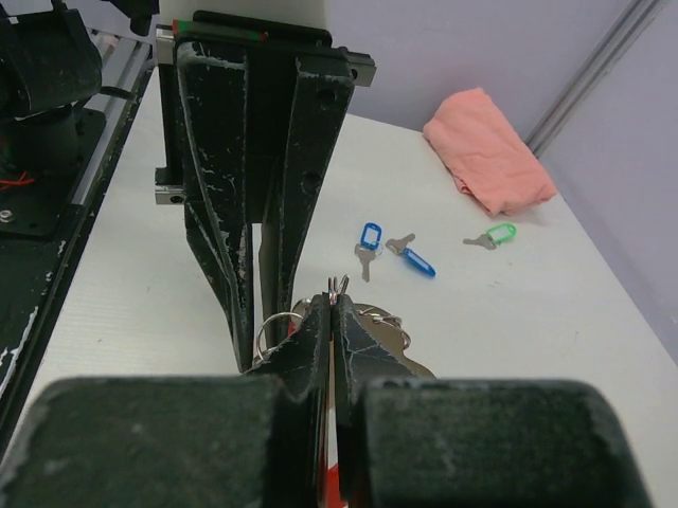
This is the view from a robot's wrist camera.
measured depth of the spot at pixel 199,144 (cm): 14.0
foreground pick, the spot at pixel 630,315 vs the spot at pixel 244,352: spot at pixel 244,352
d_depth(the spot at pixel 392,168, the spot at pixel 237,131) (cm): 47.0
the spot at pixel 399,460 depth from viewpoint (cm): 3.1
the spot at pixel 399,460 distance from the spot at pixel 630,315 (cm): 67.2
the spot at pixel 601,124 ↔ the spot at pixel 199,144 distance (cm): 78.3
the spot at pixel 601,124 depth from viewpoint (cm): 71.0
